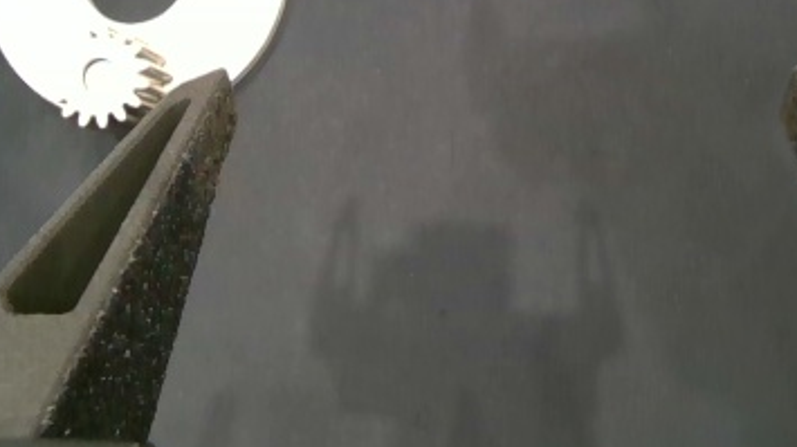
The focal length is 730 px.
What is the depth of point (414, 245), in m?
0.32
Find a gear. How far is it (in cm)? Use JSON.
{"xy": [124, 79], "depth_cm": 31.5}
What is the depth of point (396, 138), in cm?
32.4
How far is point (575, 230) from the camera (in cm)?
31.7
